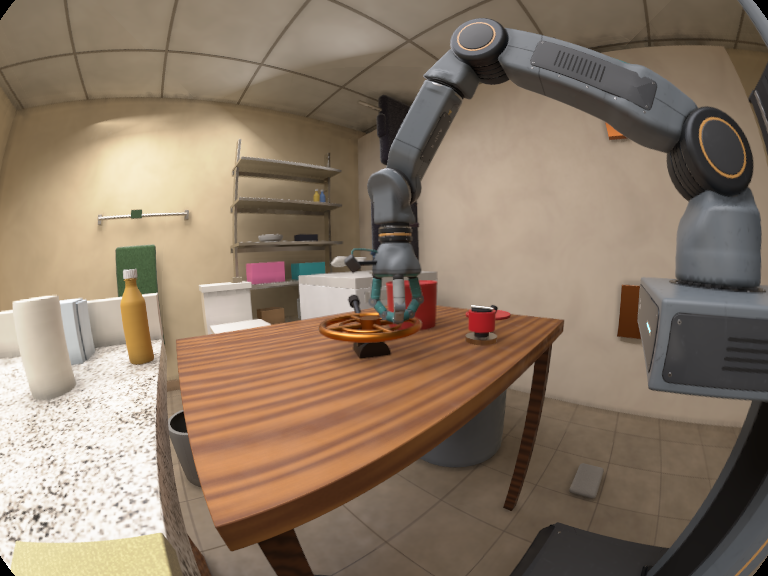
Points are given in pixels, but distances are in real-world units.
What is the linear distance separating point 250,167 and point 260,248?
0.70 metres

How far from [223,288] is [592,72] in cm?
201.4

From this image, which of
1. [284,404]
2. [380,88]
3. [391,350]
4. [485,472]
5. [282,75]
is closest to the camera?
[284,404]

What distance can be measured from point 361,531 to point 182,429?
3.307 ft

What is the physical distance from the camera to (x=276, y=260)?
8.334 ft

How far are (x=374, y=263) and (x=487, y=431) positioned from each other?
112.6 centimetres

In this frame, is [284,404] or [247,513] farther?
[284,404]

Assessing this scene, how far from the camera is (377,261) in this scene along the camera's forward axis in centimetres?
48.4

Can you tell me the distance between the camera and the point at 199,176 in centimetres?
195.9

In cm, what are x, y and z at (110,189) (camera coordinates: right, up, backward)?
(-221.7, 79.8, -141.6)

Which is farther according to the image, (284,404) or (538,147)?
(538,147)

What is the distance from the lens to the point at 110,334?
0.46 m

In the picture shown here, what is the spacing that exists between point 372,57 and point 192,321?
102.61 inches

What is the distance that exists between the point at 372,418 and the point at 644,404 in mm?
2003

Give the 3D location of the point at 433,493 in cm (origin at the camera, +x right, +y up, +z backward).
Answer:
(22.0, -91.1, -100.9)

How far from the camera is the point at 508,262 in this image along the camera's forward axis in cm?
192.2

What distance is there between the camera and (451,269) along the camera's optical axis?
7.584 feet

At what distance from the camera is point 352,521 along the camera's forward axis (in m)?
0.86

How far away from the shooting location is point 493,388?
41.1 centimetres

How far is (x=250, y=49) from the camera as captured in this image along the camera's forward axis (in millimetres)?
1358

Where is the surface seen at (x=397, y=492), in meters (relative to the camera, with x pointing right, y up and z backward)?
(0.060, -0.914, -1.032)

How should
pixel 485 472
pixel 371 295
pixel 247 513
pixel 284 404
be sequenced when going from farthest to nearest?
pixel 485 472, pixel 371 295, pixel 284 404, pixel 247 513

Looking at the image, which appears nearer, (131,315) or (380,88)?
(131,315)
